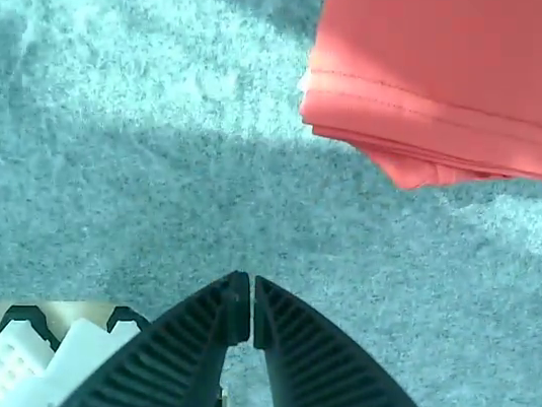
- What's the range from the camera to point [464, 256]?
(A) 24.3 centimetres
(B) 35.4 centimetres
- A
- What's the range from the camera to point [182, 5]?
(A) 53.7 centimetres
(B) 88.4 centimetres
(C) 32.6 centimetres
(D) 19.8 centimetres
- D
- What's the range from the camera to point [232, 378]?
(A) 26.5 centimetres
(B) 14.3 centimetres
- A
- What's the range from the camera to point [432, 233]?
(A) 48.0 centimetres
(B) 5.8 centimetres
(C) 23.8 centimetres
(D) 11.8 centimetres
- C
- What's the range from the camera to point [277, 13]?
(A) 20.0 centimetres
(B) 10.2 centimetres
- A
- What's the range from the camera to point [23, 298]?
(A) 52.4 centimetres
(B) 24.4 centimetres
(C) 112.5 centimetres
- B
